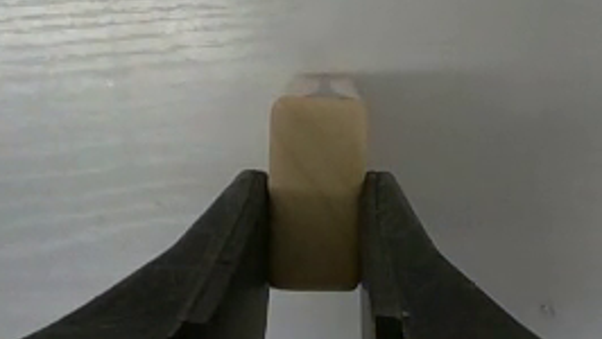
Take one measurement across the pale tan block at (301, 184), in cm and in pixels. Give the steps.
Actual size ≈ 1.4 cm
Edges: (267, 183), (362, 186)
Size in the image = √((362 − 267)² + (186 − 183)²) = 95 px
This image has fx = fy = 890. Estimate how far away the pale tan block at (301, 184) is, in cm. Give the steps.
Depth = focal length × actual size ÷ size in the image = 890 × 1.4 ÷ 95 = 13.1 cm
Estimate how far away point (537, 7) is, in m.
0.193
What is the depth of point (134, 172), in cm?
19.1
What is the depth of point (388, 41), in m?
0.192
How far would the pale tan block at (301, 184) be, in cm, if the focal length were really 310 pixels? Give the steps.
Depth = focal length × actual size ÷ size in the image = 310 × 1.4 ÷ 95 = 4.6 cm
